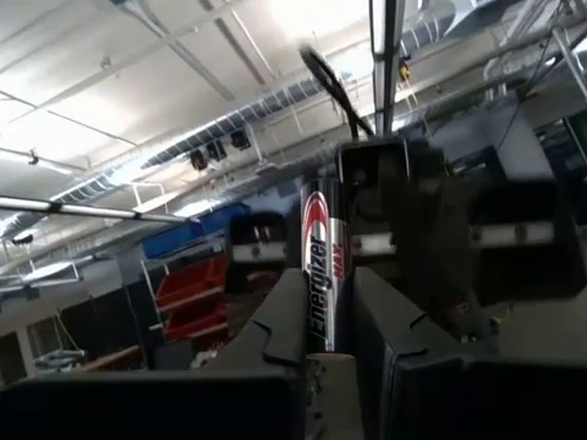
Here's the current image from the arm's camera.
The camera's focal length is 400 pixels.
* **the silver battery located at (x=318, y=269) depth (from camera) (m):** 0.10
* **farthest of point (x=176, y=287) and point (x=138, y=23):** point (x=176, y=287)
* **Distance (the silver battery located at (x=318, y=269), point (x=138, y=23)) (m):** 3.24
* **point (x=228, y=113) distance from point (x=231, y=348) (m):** 4.03
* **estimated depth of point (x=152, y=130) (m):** 3.96
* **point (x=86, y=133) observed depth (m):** 3.65
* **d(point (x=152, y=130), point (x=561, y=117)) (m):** 4.62
